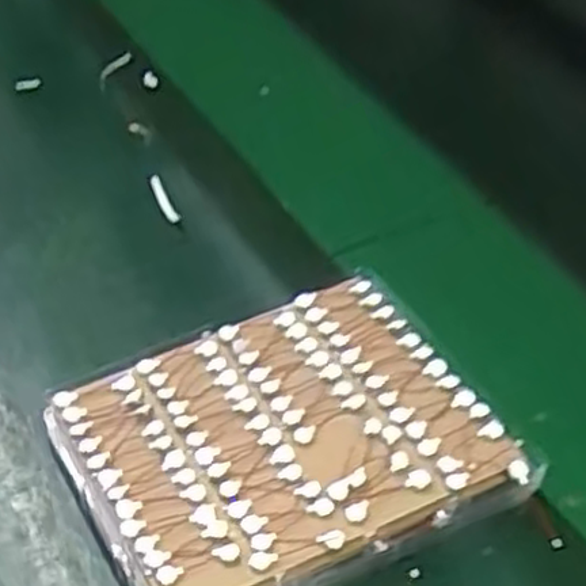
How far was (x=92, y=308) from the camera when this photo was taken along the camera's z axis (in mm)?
604

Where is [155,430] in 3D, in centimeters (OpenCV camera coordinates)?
(-7.3, 7.3, 49.3)

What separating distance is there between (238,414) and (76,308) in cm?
15.9

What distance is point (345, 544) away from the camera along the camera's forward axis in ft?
1.478

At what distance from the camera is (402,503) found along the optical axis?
46.9cm

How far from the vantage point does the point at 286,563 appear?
1.442 feet

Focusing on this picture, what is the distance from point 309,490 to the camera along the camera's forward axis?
1.543 feet

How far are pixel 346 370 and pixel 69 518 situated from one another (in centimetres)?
17.1

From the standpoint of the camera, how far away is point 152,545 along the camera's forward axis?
438 mm

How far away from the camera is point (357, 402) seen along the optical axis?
1.683 feet

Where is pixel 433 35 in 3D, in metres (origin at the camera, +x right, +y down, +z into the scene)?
(0.193, -0.361, 1.511)

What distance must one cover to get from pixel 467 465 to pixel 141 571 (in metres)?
0.172

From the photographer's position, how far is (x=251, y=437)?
492 mm

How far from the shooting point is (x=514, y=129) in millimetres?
958

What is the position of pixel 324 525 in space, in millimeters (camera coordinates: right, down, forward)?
(16, 113, 456)
